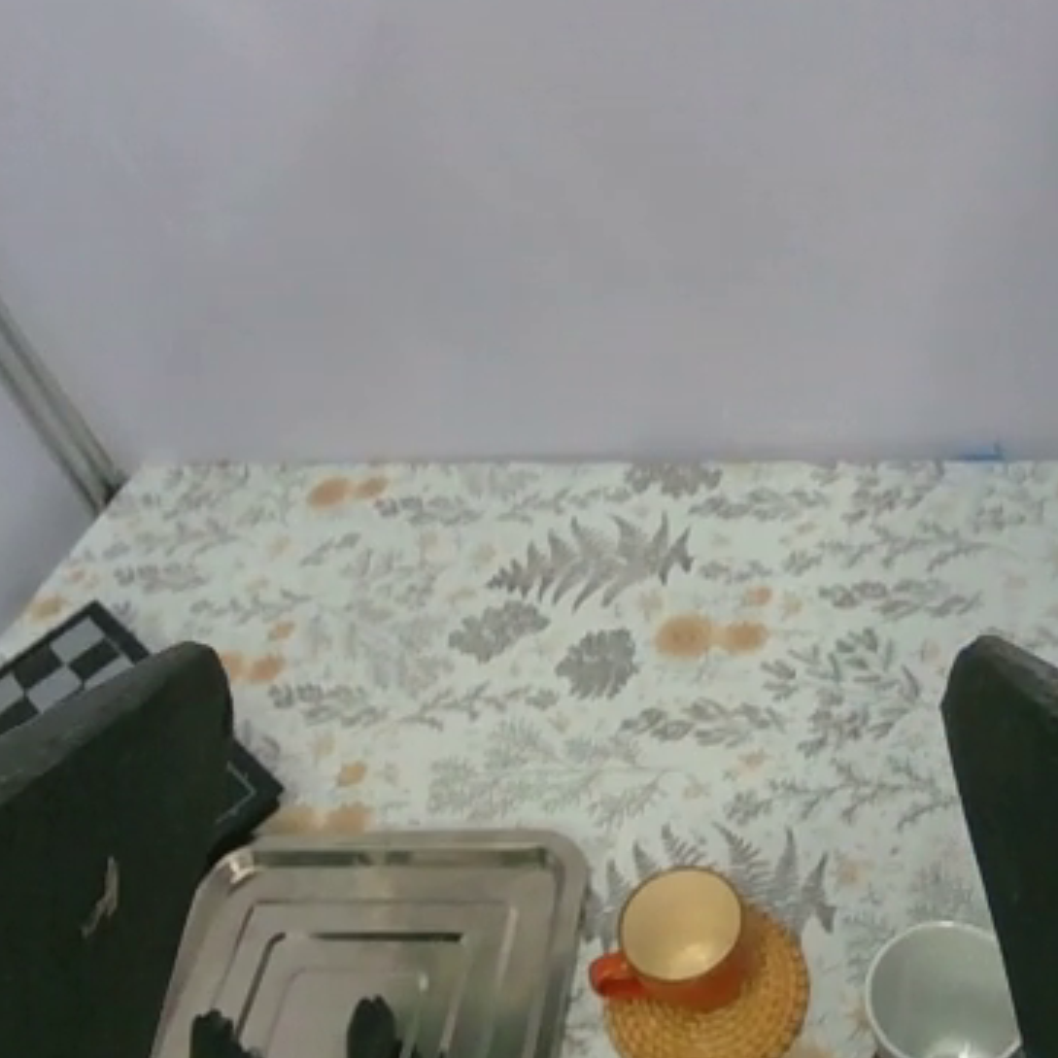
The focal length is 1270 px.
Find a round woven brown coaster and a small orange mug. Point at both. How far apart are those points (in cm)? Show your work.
Round woven brown coaster: at (695, 1053), depth ≈ 62.8 cm
Small orange mug: at (677, 960), depth ≈ 60.2 cm
Gap across the image ≈ 5.7 cm
Depth gap = 62.8 − 60.2 = 2.6 cm
Straight-line distance = √(gap across the image² + depth gap²) = √(5.7² + 2.6²) = 6.3 cm
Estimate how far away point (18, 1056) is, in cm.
9.6
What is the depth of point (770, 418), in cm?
94.1
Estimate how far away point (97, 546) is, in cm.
112.1
